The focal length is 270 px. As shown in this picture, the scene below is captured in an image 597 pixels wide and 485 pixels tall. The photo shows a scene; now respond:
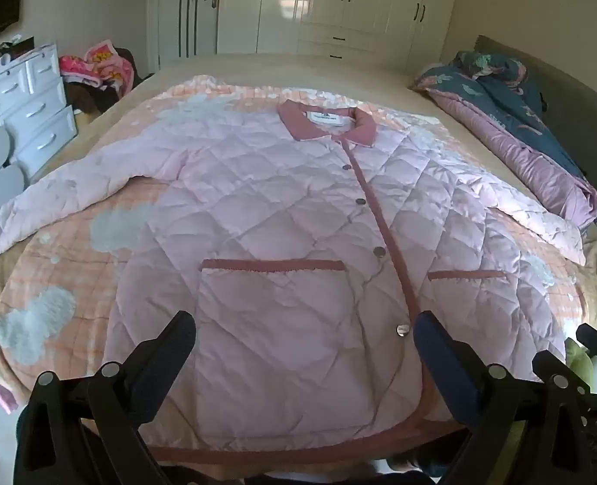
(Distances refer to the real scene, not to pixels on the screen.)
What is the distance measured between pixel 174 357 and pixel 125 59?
2.453m

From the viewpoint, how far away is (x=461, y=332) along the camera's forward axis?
0.233 m

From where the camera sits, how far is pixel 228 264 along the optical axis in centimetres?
25.6

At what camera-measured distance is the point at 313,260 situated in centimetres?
27.4

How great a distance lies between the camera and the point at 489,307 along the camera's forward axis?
0.838 feet

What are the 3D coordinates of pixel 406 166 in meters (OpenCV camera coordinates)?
(0.208, -0.146, 0.472)

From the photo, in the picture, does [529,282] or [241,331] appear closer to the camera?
[241,331]

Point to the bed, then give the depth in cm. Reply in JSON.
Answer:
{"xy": [197, 69], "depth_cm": 100.0}

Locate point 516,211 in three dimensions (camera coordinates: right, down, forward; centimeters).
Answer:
(45.8, -6.6, 42.2)

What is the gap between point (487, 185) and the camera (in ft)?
1.426

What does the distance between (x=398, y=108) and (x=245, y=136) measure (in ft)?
2.250

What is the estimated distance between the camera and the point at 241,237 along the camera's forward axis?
28.8cm

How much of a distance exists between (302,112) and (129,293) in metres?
0.546

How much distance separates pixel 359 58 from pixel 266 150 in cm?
258.1

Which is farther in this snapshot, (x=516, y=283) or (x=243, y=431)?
(x=516, y=283)

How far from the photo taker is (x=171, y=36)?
7.211 ft

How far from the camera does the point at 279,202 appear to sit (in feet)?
1.130

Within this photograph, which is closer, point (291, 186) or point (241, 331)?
point (241, 331)
